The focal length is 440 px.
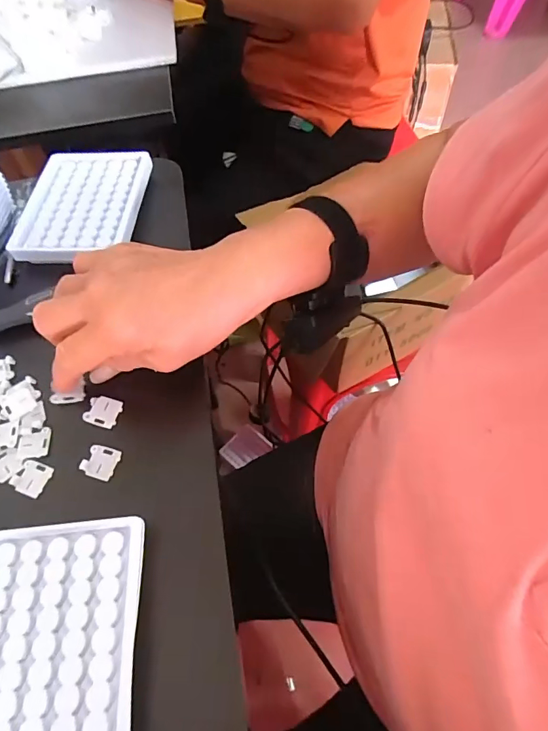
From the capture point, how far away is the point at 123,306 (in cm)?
24.4

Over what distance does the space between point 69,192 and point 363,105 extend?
523mm

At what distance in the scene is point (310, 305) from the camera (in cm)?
33.4

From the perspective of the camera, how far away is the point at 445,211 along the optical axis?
0.28 meters

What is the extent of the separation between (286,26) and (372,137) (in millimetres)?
230

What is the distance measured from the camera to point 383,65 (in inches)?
25.99

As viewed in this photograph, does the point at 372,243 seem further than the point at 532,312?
Yes

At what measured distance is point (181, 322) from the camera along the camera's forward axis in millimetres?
258

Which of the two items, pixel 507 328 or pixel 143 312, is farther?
pixel 143 312

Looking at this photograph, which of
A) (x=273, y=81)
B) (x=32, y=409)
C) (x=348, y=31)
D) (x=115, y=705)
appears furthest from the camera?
(x=273, y=81)

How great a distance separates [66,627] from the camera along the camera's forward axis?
224mm

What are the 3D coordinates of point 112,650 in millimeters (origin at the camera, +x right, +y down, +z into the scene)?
(-82, 144, 218)

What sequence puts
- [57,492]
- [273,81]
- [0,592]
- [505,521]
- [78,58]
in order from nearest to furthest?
[505,521] < [0,592] < [57,492] < [78,58] < [273,81]

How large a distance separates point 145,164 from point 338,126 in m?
0.43

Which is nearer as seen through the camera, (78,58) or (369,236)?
(369,236)

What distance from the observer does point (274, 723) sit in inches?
29.61

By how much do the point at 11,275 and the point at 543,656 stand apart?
0.42 meters

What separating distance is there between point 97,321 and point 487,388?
0.669ft

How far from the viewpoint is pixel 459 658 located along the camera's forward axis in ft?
0.69

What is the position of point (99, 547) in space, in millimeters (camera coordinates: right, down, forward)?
(-98, 103, 243)

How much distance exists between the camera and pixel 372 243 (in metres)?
0.32

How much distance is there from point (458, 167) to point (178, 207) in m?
0.26

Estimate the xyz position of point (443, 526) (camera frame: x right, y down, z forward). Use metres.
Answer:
(0.080, 0.077, 0.210)
